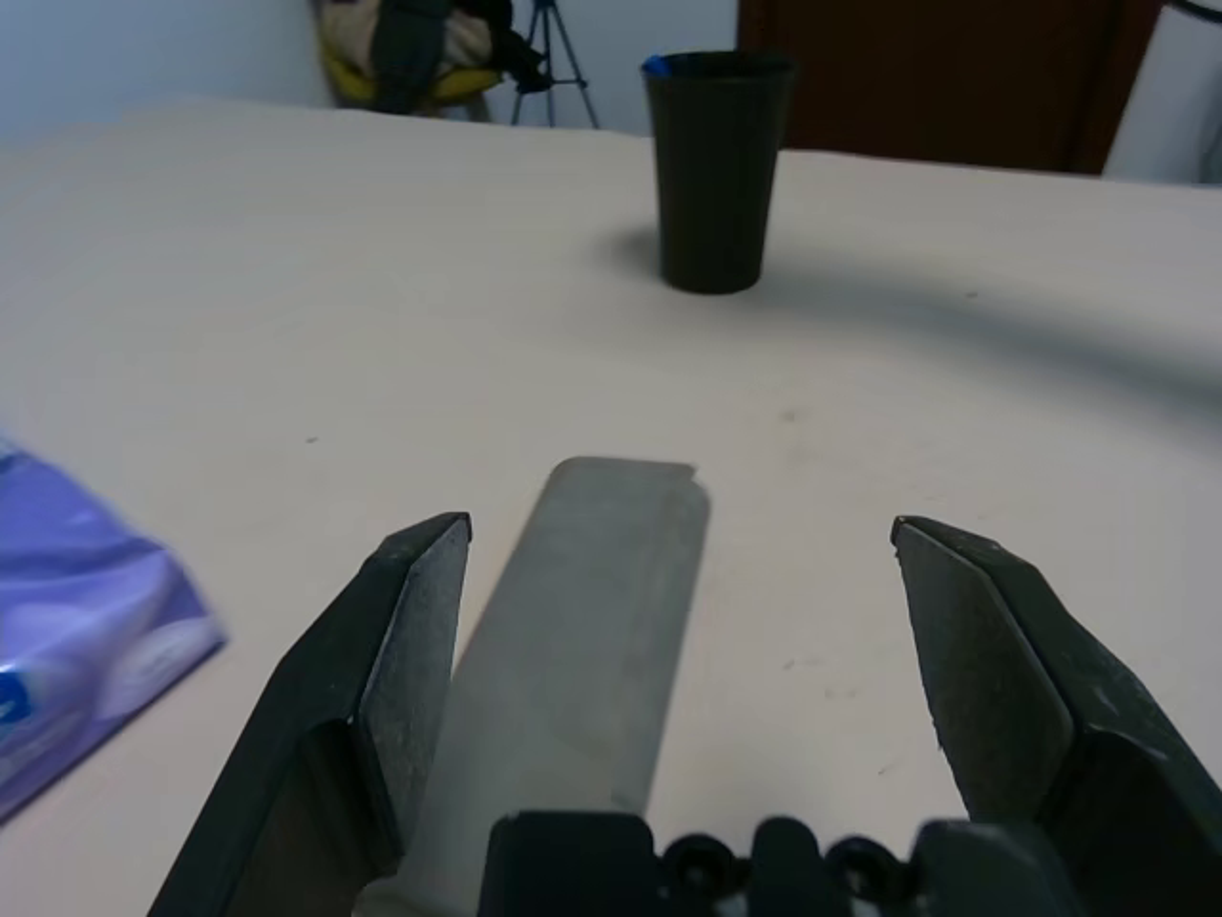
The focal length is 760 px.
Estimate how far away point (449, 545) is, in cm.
11.1
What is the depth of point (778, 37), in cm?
188.3
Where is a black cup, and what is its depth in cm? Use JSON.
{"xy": [718, 104], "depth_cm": 36.1}
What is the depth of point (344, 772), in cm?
7.8
